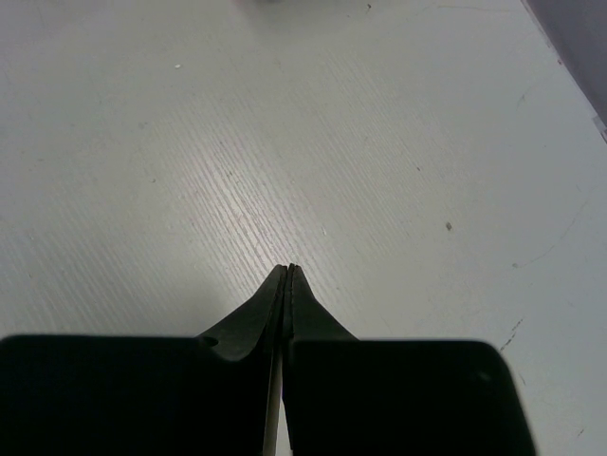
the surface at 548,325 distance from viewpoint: 0.329 metres
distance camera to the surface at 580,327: 0.338 metres
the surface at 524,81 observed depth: 0.365 metres
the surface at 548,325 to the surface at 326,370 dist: 0.374 metres
